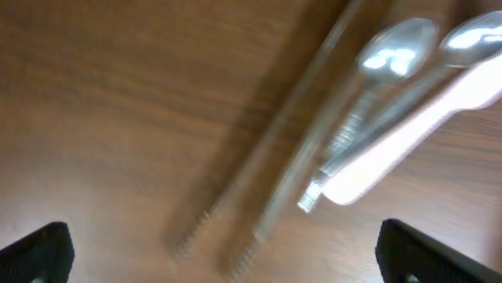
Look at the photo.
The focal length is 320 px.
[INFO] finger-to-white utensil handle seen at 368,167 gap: 6 inches
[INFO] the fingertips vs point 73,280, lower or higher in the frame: higher
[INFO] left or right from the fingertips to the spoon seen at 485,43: right
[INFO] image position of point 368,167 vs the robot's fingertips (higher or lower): higher
